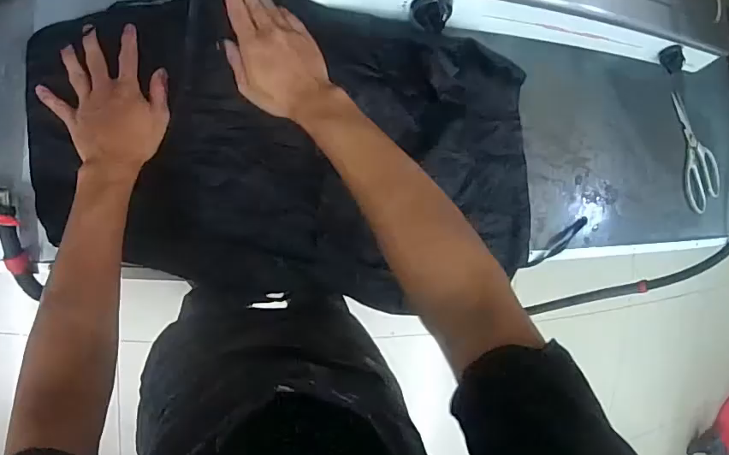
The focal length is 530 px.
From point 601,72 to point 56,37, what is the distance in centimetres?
71.6

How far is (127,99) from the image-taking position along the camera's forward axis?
17.66 inches

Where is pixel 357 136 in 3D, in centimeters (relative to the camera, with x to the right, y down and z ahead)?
(-0.5, -7.7, 44.9)

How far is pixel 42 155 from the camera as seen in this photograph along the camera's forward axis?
452mm

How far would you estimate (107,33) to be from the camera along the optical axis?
46.5 centimetres

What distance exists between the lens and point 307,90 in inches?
18.09

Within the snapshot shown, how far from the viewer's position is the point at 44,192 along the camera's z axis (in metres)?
0.452

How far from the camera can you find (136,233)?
504 millimetres

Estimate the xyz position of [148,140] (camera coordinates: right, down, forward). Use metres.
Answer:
(-0.197, -0.080, 0.450)

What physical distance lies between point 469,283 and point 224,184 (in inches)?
10.67

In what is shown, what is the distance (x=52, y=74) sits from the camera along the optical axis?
17.80 inches

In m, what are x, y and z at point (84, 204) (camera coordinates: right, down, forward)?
(-0.235, -0.017, 0.402)

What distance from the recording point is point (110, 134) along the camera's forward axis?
0.432m

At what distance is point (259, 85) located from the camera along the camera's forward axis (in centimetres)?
46.8
